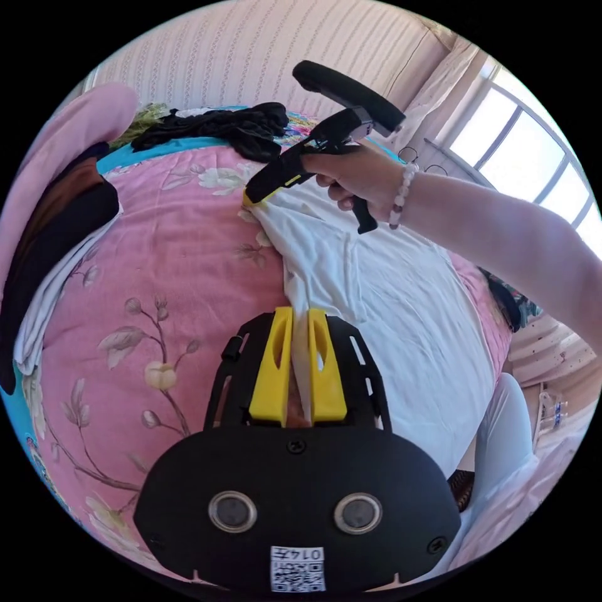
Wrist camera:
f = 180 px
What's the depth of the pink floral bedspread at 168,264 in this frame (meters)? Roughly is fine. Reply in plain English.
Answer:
The camera is separated from the pink floral bedspread at 168,264 by 0.15 m.
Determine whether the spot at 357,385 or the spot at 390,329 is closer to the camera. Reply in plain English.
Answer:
Of the spot at 357,385 and the spot at 390,329, nearest the camera position is the spot at 357,385.
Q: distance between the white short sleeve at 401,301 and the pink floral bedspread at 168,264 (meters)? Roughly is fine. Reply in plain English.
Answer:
A string stretched from the white short sleeve at 401,301 to the pink floral bedspread at 168,264 would measure 0.31 m.
